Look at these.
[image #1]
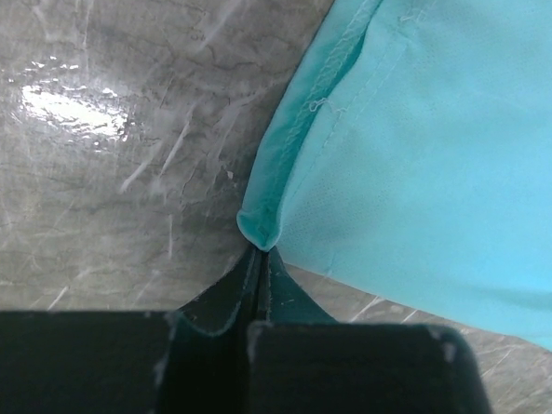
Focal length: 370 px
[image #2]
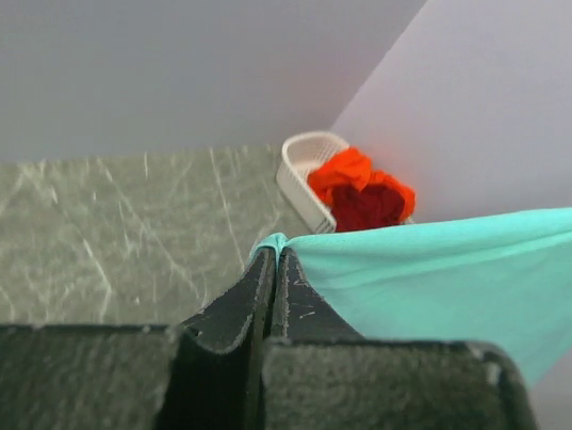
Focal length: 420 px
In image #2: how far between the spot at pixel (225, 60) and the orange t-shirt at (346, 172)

~36.6 cm

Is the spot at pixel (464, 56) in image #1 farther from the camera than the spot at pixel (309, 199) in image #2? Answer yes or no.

No

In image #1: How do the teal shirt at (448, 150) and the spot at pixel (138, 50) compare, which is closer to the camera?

The spot at pixel (138, 50)

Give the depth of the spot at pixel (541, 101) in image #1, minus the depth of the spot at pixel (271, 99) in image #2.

-74.5 cm

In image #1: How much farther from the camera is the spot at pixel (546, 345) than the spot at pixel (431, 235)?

~7.4 cm

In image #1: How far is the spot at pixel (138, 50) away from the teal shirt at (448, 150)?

~12.2 cm

